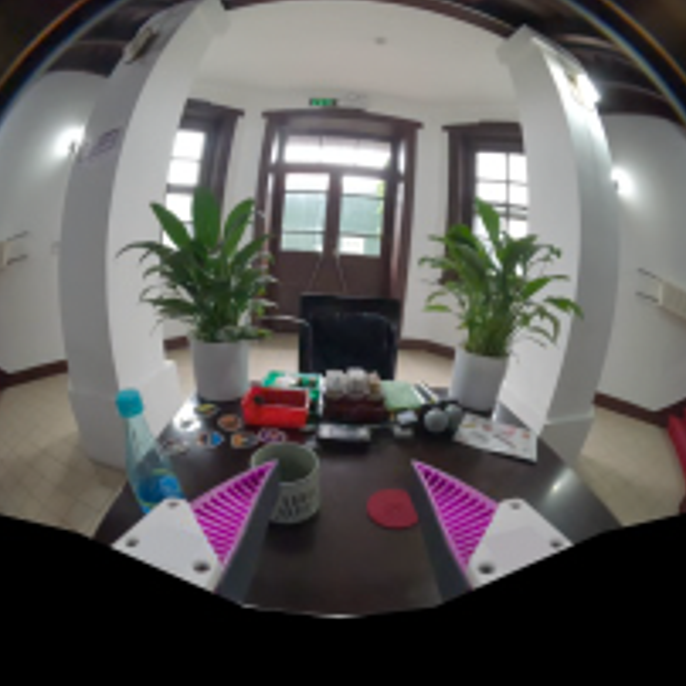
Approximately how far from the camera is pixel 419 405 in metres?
0.67

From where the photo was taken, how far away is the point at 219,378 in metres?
0.69

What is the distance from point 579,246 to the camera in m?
0.95

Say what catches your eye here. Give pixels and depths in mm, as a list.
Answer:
- chair (348, 334): 1189 mm
- dark tabletop (341, 531): 363 mm

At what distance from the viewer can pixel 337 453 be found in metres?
0.55

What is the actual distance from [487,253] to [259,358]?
2697mm

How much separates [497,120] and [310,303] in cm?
337.9

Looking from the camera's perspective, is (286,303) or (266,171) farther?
(286,303)

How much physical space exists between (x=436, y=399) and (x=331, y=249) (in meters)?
3.29

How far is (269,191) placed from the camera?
3.29 metres

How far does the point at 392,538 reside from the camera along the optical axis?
13.87 inches

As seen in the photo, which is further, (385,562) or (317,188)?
(317,188)

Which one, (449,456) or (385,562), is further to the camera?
(449,456)

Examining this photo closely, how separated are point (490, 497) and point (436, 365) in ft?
9.81

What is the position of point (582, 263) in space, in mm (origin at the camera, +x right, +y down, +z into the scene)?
(1086, -368, 967)

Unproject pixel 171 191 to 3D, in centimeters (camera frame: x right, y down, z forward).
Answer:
(-194.8, -173.4, 262.7)

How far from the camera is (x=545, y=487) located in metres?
0.43

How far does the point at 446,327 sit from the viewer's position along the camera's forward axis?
3.58 m
